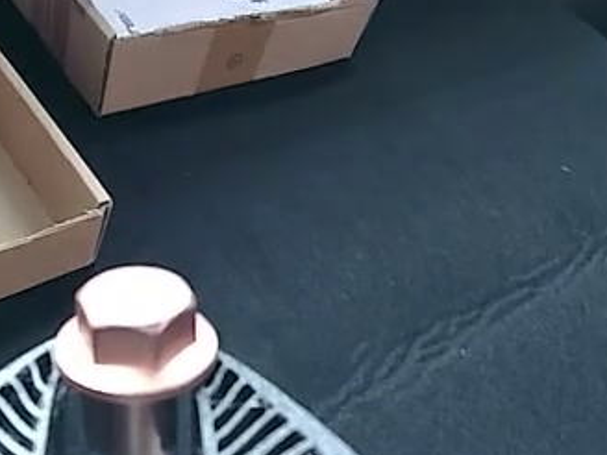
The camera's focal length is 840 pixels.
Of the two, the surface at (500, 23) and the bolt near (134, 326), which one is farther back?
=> It would be the surface at (500, 23).
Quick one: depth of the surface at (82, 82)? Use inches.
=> The surface at (82, 82) sits about 15.8 inches away.
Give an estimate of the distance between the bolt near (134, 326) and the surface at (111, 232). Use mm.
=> Around 267 millimeters.
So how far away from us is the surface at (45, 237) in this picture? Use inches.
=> 12.1 inches from the camera.
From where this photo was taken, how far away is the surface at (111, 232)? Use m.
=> About 0.367 meters from the camera.
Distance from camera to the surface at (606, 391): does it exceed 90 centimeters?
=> no
